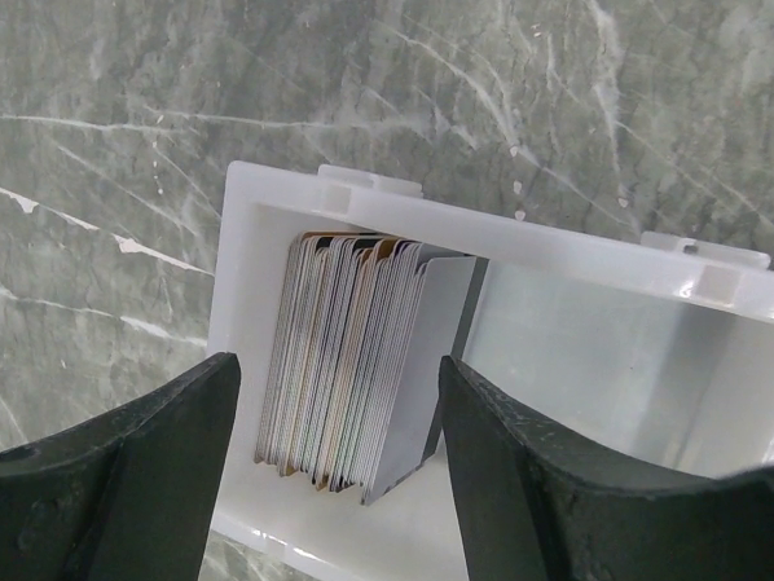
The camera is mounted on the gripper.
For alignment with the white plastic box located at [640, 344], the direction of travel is right.
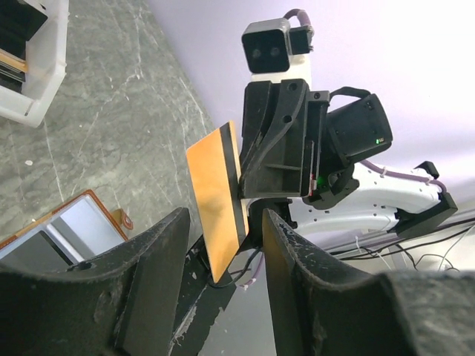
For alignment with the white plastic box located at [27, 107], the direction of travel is left.
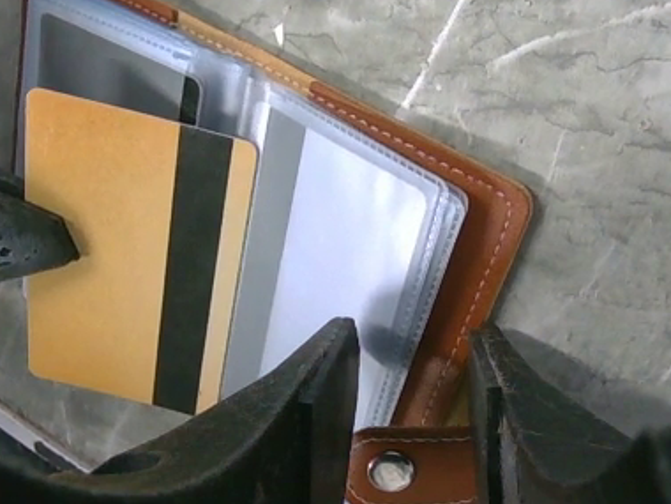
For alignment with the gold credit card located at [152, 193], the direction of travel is left.
